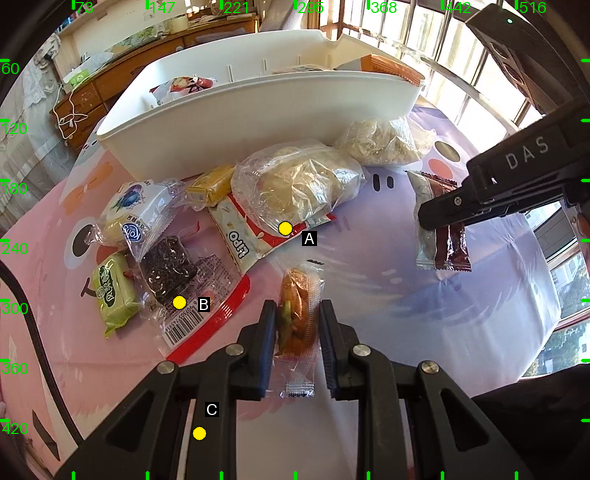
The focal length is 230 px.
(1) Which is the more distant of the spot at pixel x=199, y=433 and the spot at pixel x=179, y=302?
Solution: The spot at pixel x=179, y=302
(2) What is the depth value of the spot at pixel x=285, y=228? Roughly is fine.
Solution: Approximately 13 centimetres
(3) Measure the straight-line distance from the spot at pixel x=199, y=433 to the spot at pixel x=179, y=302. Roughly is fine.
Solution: Approximately 12 centimetres
